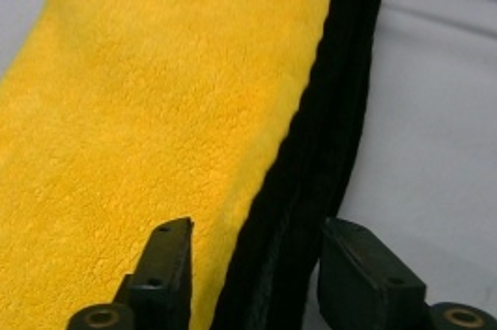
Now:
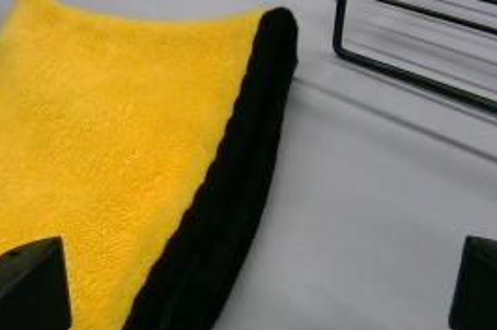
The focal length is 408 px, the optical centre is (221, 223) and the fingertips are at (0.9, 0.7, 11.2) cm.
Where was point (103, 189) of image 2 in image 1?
[186, 128]
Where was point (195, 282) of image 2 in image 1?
[299, 214]
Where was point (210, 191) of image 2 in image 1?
[307, 118]
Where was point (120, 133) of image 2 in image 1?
[196, 69]
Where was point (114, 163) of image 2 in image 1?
[195, 100]
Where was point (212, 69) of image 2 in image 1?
out of view
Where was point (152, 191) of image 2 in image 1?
[238, 127]
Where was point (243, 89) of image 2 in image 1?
[333, 8]
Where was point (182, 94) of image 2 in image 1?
[258, 23]
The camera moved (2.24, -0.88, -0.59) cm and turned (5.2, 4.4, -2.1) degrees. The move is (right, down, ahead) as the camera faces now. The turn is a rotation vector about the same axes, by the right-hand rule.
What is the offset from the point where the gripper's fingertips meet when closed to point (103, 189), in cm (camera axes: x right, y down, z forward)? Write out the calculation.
Same point in image 1: (186, 128)
Lens distortion: small
Without the rotation = (186, 128) rotated by (-5.2, -4.4, 2.1) degrees = (158, 164)
Shift in x = 158 - 103 = 55 px
Pixels from centre = 158 - 221 = -63 px
Depth = (focal length * move right - pixels from centre * move ahead) / shift = (408 * 2.24 - (-63) * (-0.59)) / 55 = (913.92 - 37.17) / 55 = 876.75 / 55 = 15.9 cm
Right of the camera = (x - centre x) * depth / focal length = (103 - 221) * 15.9 / 408 = -4.6 cm
Down from the camera = (y - centre y) * depth / focal length = (189 - 223) * 15.9 / 408 = -1.3 cm
Offset = (right, down, depth) - fingertips = (-4.6, -1.3, 15.9) - (0.9, 0.7, 11.2) = (-5.5, -2.0, 4.7) cm
Between the fingers? no
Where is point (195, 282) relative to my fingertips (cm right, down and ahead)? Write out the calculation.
Same point in image 1: (299, 214)
Lens distortion: small
Without the rotation = (299, 214) rotated by (-5.2, -4.4, 2.1) degrees = (267, 253)
Shift in x = 267 - 195 = 72 px
Pixels from centre = 267 - 221 = 46 px
Depth = (focal length * move right - pixels from centre * move ahead) / shift = (408 * 2.24 - 46 * (-0.59)) / 72 = (913.92 - (-27.14)) / 72 = 941.06 / 72 = 13.1 cm
Right of the camera = (x - centre x) * depth / focal length = (195 - 221) * 13.1 / 408 = -0.8 cm
Down from the camera = (y - centre y) * depth / focal length = (282 - 223) * 13.1 / 408 = 1.9 cm
Offset = (right, down, depth) - fingertips = (-0.8, 1.9, 13.1) - (0.9, 0.7, 11.2) = (-1.7, 1.2, 1.9) cm
Between the fingers? maybe
